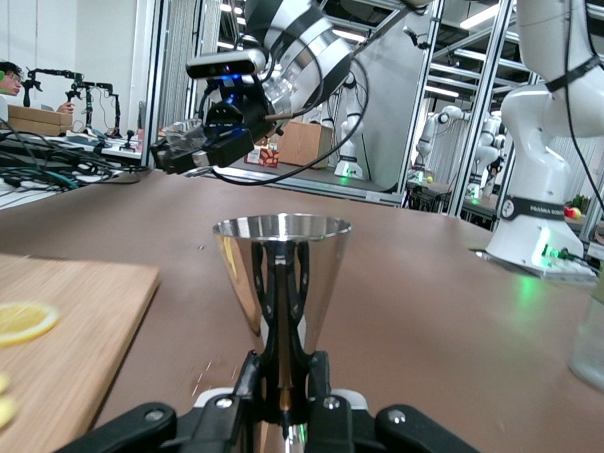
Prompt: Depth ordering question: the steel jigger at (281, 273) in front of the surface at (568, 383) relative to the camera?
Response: Yep

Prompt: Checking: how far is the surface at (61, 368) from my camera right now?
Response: About 248mm

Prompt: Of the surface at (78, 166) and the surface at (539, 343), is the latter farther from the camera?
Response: Nope

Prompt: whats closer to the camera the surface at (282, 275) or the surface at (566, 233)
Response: The surface at (282, 275)

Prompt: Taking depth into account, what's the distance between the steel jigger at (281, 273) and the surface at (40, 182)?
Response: About 956mm

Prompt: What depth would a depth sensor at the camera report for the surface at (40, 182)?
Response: About 870mm

